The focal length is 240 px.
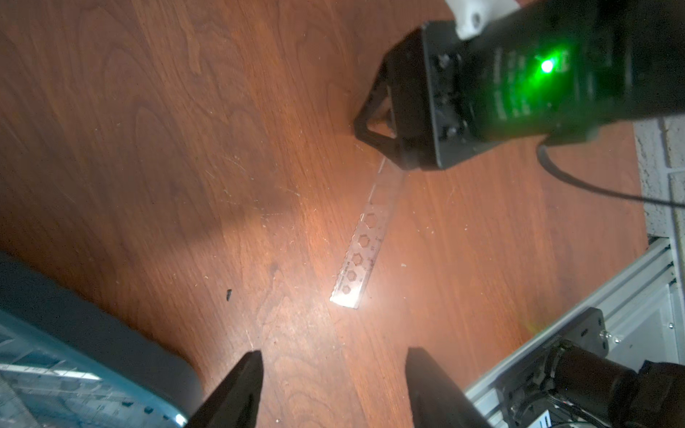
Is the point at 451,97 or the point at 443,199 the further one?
the point at 443,199

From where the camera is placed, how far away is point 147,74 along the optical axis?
174 millimetres

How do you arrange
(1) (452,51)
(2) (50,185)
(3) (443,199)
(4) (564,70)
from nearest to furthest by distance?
(4) (564,70), (1) (452,51), (2) (50,185), (3) (443,199)

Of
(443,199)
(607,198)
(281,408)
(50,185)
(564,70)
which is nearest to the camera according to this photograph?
(564,70)

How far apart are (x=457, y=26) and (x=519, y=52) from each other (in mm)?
36

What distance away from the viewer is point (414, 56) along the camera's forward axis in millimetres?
134

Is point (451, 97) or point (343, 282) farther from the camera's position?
point (343, 282)

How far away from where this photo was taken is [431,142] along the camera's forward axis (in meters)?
0.13

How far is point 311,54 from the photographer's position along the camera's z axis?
212 mm

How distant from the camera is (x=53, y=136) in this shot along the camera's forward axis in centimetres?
15.7

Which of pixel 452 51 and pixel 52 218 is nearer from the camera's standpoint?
pixel 452 51

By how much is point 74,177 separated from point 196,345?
139 mm

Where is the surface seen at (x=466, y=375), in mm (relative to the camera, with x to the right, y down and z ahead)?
(141, 172, 275)

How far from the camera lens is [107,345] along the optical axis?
0.430 feet

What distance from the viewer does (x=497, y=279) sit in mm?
289

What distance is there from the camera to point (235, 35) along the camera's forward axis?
7.58 inches

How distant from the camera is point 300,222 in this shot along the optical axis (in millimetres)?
211

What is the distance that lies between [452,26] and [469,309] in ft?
0.84

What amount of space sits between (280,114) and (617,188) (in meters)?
0.48

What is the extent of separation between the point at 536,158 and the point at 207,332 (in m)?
0.40

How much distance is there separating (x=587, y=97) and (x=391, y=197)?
15.3 cm

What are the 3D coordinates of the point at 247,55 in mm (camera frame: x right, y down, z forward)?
(-77, -119, 195)

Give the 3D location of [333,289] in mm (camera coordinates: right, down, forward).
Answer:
(-9, 65, 222)
